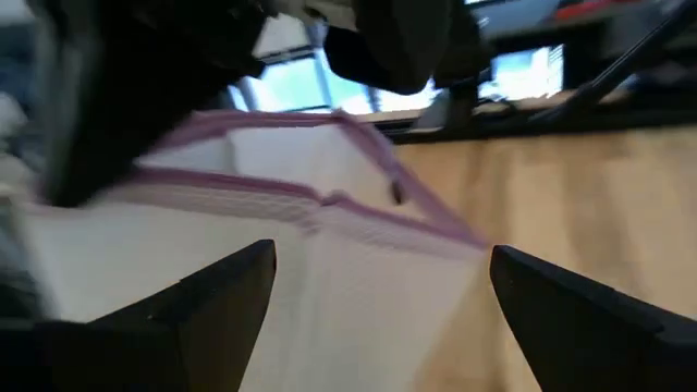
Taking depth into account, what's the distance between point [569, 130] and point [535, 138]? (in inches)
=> 1.8
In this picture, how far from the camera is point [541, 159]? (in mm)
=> 484
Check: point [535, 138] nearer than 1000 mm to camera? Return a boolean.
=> True
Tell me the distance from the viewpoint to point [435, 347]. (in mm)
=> 273
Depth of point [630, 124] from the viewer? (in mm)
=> 493
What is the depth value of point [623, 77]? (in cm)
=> 42.5
